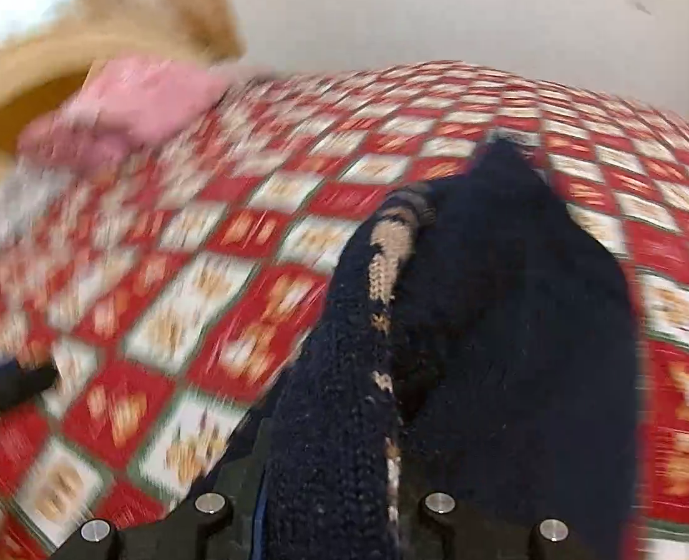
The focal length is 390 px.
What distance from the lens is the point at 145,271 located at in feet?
1.42

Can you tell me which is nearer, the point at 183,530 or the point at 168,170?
the point at 183,530

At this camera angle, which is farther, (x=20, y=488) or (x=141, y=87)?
(x=141, y=87)

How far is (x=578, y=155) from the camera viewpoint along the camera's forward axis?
0.51 metres

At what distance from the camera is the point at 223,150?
28.60 inches

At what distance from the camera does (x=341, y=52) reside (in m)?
1.71

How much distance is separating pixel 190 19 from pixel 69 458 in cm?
177.0

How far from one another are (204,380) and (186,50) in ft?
5.34

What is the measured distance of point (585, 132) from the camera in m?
0.60

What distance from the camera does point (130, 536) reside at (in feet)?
0.19

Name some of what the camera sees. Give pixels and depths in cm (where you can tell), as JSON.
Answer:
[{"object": "red checked bedspread", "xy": [203, 311], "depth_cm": 35.9}, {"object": "dark navy knitted garment", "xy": [516, 299]}]

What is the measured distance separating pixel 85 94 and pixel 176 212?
30.77 inches

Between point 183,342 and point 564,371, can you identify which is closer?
point 564,371

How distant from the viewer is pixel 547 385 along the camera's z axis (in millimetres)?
211

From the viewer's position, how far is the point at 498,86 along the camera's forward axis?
2.925ft

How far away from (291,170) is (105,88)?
2.628 feet

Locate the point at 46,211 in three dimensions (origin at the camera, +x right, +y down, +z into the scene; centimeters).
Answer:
(-75.1, -20.6, 75.5)

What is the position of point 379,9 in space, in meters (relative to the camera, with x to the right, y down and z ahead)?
(0.192, -1.334, 1.530)
